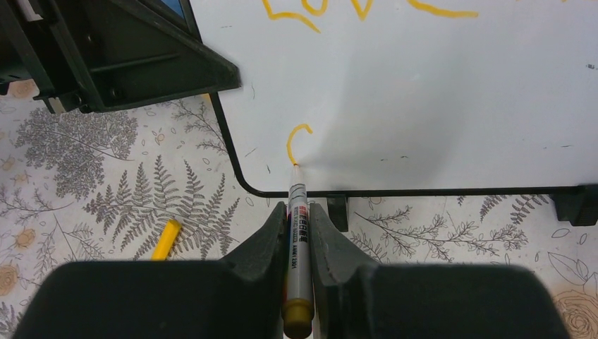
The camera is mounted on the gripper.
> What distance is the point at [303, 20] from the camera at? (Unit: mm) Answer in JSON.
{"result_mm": 159}
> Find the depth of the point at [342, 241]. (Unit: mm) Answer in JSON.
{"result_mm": 96}
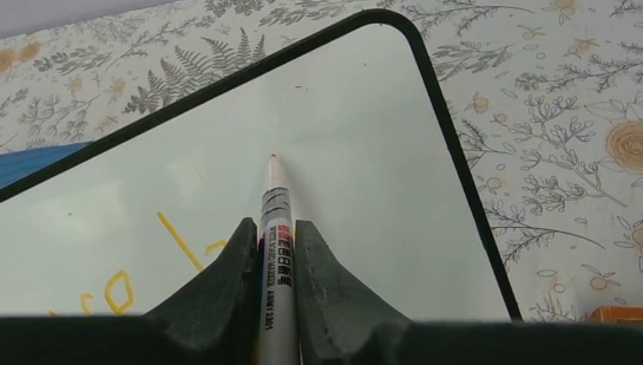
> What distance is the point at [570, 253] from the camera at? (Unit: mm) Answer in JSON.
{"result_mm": 339}
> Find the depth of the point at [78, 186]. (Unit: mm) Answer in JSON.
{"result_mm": 220}
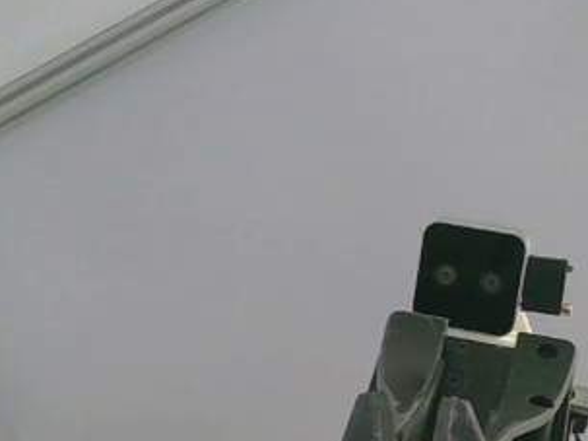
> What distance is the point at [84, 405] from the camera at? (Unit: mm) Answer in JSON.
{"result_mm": 899}
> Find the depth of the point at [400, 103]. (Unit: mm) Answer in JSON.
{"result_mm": 925}
